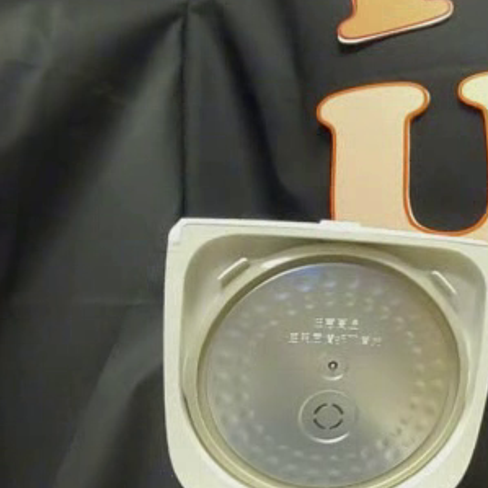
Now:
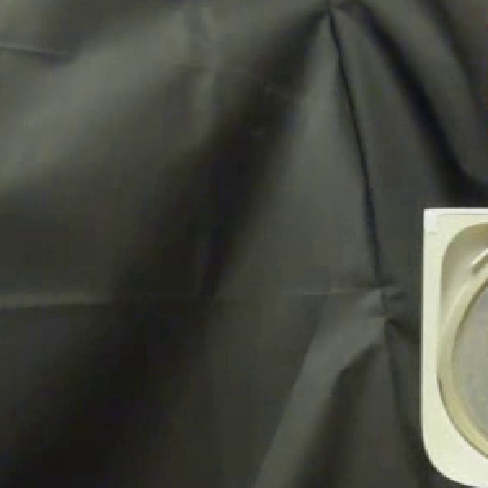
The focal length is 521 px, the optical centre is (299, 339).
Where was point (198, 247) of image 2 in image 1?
out of view
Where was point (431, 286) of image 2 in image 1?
[173, 299]
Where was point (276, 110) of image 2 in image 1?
[103, 111]
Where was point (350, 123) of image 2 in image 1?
[178, 128]
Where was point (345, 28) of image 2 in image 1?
[195, 32]
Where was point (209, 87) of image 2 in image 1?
[36, 84]
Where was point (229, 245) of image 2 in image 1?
[30, 249]
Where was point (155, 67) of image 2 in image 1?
out of view
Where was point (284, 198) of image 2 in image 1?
[95, 202]
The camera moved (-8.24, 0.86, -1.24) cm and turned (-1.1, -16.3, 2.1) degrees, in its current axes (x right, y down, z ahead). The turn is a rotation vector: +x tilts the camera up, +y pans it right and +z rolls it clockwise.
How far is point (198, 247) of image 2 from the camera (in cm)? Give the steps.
Same point in image 1: out of view, so can't triangulate
Estimated depth ≈ 71.5 cm
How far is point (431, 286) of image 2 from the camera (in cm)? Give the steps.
Same point in image 1: (173, 299)
Lens distortion: too large to triangulate
Estimated depth ≈ 36.6 cm
